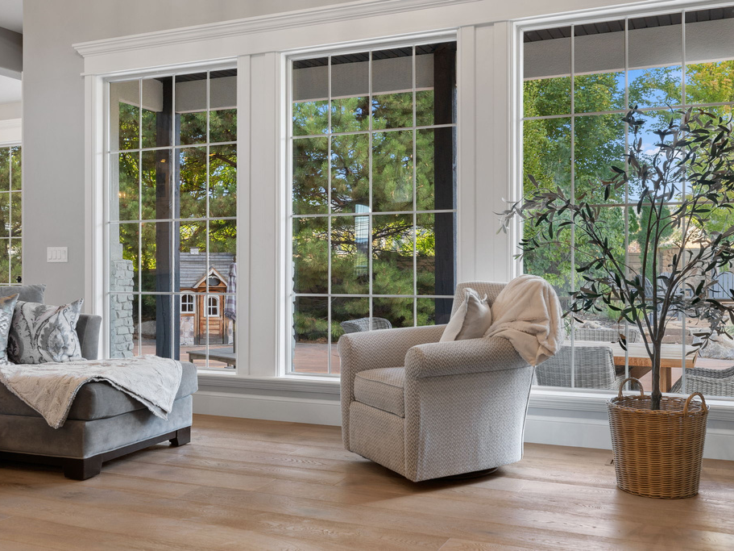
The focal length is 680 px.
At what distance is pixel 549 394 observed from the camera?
357 cm

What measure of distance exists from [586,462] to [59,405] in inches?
93.6

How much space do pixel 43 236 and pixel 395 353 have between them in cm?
305

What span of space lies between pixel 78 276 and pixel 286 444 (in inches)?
86.7

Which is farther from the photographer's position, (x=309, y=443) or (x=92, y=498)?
(x=309, y=443)

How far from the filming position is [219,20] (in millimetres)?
4405

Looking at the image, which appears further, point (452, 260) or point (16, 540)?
point (452, 260)

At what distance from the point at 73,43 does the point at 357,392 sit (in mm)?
3410

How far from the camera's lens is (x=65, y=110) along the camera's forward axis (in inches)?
192

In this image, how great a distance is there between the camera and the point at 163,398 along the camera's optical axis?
3255 mm

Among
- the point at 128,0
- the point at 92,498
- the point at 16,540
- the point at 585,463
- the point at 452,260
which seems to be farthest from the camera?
the point at 128,0

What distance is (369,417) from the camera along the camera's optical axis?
304 cm

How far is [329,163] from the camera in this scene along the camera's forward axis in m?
4.17

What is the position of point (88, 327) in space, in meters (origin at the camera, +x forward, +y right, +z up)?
(3.64, -1.48, -0.27)

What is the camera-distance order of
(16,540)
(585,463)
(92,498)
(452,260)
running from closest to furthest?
(16,540)
(92,498)
(585,463)
(452,260)

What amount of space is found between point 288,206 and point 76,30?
6.92 feet

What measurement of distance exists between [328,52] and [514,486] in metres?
2.76

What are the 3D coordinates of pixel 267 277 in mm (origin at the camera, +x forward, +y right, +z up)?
(4249, -622, -15)

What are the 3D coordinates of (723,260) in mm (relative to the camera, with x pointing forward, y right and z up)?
(2649, 1405, 60)

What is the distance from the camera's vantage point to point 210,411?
442 centimetres

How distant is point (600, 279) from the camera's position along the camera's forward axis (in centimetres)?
287

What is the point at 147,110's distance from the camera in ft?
15.5

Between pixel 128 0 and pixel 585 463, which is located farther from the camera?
pixel 128 0
